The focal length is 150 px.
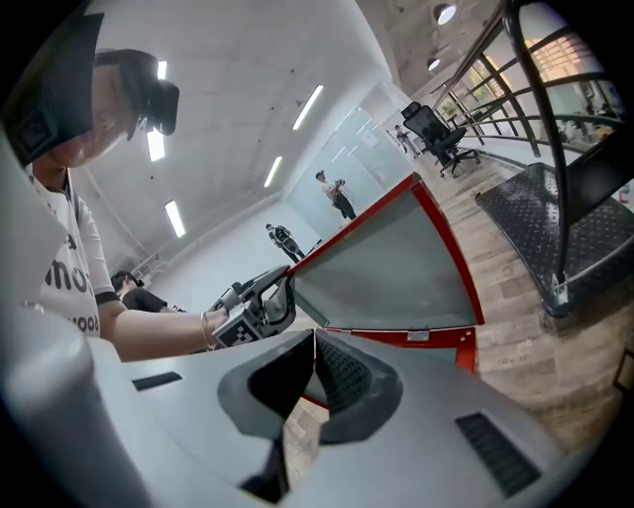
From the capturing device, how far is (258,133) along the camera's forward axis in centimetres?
328.4

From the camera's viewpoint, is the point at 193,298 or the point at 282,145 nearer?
the point at 193,298

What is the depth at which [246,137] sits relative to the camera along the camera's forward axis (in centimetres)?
312.1

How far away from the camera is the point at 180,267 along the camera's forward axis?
3.390 meters

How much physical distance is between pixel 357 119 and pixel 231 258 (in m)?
5.386

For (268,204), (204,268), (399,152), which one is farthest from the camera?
(268,204)

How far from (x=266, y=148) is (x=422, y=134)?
13.989 ft

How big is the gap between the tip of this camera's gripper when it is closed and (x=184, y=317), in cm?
25.2

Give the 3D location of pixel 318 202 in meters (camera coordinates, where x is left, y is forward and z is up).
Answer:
(-0.096, 5.344, 1.940)

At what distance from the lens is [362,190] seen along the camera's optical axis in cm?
434.4

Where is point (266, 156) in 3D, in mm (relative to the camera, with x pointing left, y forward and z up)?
(1613, 4296, 3278)

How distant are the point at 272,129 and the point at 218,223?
124.63 inches

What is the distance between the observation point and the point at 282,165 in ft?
16.248

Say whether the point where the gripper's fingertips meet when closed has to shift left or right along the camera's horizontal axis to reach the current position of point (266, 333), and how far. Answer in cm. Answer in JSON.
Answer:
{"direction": "left", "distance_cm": 7.1}

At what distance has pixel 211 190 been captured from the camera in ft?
12.002

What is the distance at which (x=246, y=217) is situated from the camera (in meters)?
4.881

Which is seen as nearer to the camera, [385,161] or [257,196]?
[385,161]

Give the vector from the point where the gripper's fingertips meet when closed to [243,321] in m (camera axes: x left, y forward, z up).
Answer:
(0.096, 0.085, -0.041)

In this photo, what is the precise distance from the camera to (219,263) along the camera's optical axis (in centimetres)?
401.6

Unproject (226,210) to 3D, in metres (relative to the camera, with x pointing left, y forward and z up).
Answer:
(2.744, 4.106, 1.373)

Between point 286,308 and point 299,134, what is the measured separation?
550.2 cm

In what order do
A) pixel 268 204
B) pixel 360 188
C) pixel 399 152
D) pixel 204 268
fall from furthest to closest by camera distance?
pixel 268 204, pixel 360 188, pixel 204 268, pixel 399 152

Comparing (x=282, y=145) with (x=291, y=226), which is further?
(x=291, y=226)

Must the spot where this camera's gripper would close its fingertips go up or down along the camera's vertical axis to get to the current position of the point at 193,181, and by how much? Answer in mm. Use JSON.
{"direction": "up", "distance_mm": 1893}

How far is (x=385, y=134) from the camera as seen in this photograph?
10.101 ft

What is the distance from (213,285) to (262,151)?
14.152 ft

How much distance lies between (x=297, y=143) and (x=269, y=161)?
111.2cm
